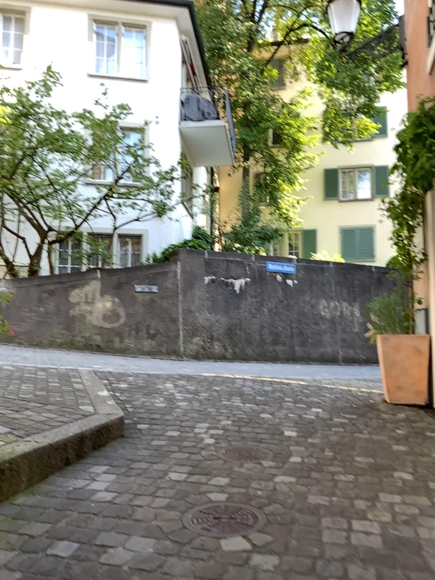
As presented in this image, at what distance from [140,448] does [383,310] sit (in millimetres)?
2948

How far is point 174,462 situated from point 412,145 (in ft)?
9.97

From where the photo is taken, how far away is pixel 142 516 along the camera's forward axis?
1.76 metres

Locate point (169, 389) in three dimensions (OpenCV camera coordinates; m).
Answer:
(-0.43, 0.90, 4.28)

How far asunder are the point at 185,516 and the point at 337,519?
0.55 m

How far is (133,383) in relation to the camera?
448 centimetres

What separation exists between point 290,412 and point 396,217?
2229 millimetres

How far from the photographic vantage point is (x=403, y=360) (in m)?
4.35

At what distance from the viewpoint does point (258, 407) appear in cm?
365

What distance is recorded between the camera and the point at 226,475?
219 centimetres

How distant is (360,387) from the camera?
16.0 feet

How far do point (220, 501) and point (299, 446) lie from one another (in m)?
0.89

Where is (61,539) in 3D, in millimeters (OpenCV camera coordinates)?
(-518, 827, 1589)

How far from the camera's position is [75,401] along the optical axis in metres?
3.09

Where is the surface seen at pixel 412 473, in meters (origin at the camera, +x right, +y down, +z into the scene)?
(0.91, 0.87, 2.25)

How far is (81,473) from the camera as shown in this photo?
2.22m

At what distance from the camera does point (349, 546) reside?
153 cm
